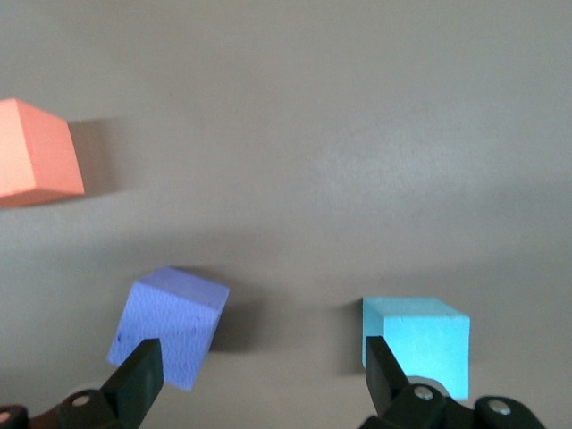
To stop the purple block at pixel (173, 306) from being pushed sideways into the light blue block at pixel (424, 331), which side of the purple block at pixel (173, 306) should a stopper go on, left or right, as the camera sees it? right
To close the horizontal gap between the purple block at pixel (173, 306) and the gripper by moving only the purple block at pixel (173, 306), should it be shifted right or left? right
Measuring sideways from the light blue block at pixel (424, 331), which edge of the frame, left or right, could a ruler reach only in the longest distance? left
